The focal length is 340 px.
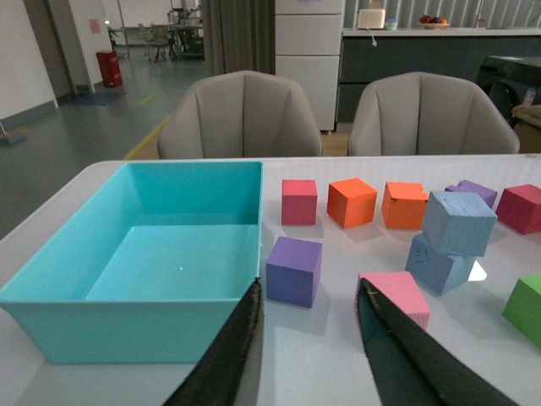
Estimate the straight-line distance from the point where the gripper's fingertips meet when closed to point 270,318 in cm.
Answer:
33.1

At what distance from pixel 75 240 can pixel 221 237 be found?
0.214 meters

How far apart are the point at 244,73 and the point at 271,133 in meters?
0.220

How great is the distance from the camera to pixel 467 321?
0.403 m

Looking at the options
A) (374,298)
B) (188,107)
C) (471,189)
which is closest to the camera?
(374,298)

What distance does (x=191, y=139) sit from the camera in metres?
1.005

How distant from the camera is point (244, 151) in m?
1.077

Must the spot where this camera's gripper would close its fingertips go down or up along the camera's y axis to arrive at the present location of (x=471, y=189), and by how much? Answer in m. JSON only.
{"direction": "up", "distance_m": 0.053}

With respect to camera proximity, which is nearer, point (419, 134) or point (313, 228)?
point (313, 228)

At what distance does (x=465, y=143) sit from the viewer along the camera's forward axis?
1.023m

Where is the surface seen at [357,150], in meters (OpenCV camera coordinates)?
(0.248, -0.164, 0.960)

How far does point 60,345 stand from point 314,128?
2.604ft

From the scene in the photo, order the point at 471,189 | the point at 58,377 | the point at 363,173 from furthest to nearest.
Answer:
1. the point at 363,173
2. the point at 471,189
3. the point at 58,377

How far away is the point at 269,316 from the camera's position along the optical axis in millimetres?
415

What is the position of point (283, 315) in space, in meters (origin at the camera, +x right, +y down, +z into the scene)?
(0.017, 0.133, 0.416)

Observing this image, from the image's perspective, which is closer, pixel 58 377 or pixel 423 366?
pixel 423 366

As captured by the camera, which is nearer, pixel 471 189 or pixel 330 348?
pixel 330 348

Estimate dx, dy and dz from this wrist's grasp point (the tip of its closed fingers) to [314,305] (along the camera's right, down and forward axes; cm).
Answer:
(4.7, 10.3, 32.7)

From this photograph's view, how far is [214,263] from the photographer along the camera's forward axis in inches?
19.84

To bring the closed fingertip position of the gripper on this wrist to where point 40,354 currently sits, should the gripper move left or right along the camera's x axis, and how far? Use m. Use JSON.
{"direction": "left", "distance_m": 0.264}

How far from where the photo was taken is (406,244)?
53.9cm

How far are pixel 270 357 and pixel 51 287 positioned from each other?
25.8 cm

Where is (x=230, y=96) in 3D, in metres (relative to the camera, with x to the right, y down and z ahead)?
(-0.122, -0.343, 1.033)

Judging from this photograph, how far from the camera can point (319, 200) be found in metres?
0.672

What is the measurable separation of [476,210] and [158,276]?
1.382 ft

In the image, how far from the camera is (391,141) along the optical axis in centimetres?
104.0

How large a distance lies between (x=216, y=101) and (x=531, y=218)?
0.834 m
